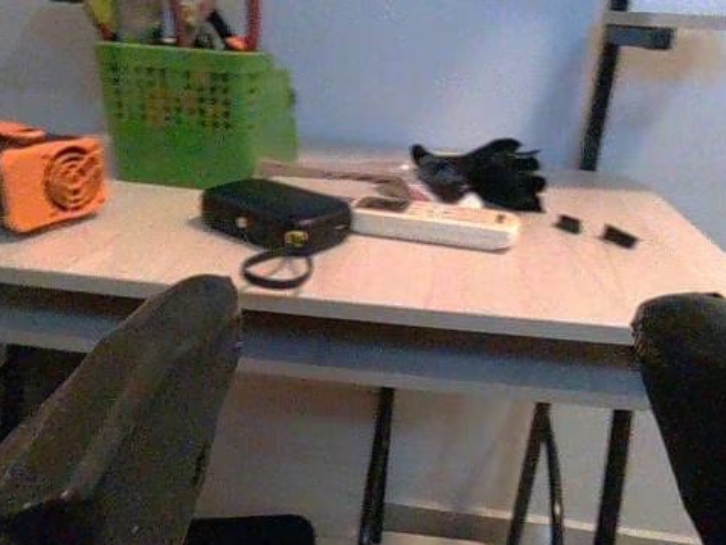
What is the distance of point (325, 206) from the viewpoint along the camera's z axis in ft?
1.57

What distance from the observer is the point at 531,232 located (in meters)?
0.54

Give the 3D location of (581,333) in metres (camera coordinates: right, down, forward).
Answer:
(0.140, 0.039, 0.391)

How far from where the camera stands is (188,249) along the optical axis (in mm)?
464

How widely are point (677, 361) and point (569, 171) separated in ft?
2.40

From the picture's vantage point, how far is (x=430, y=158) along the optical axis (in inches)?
24.40

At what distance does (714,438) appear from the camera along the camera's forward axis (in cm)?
7.7

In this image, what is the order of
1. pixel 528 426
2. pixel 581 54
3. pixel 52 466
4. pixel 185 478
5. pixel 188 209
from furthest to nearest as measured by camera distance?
pixel 528 426
pixel 581 54
pixel 188 209
pixel 185 478
pixel 52 466

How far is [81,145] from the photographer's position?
19.25 inches

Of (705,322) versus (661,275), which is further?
(661,275)

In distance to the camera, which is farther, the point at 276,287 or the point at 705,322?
the point at 276,287

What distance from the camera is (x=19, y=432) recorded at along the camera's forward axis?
2.52 inches

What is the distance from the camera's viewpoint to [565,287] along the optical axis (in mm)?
434

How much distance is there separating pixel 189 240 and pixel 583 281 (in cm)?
29.6

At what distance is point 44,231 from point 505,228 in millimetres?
352

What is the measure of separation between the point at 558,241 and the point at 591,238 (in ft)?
0.12

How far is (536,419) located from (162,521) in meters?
0.85

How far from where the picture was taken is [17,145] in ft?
1.50

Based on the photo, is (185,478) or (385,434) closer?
(185,478)

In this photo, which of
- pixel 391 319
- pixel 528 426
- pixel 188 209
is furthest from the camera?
pixel 528 426

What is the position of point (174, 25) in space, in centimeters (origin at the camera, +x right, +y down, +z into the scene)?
(-18.0, -23.7, 60.0)

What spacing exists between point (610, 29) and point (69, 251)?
599 mm

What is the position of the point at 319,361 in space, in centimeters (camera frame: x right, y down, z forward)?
(-3.2, 6.5, 46.3)
